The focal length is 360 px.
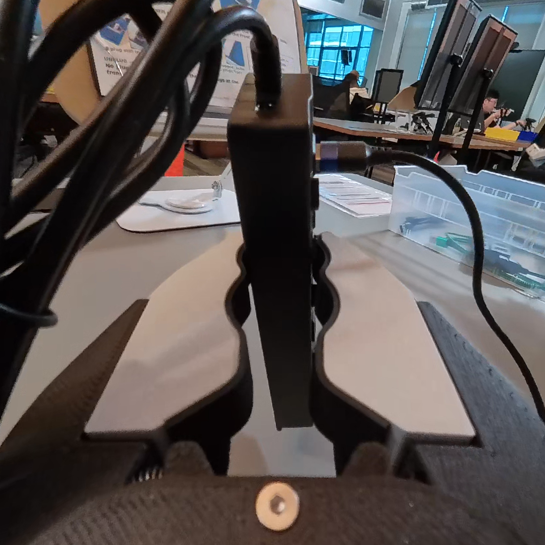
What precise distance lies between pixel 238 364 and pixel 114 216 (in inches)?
1.64

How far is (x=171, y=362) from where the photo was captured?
3.06 inches

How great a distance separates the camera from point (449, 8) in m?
0.99

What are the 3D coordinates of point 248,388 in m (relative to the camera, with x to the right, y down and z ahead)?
(-0.005, 0.025, 0.079)

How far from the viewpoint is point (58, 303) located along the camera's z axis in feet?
1.03

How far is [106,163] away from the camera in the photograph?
0.200 ft

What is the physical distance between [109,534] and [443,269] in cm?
49.2

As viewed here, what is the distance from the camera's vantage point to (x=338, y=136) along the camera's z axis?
2725 millimetres

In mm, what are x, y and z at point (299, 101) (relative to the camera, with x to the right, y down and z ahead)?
(7, -43, 89)

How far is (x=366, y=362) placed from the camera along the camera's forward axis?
7.7cm

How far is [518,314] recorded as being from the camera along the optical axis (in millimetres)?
388

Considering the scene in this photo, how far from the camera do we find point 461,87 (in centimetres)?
130.0

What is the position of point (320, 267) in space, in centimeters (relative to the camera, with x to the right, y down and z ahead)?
(1.6, -0.2, 11.3)

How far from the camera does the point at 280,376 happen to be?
0.474 ft
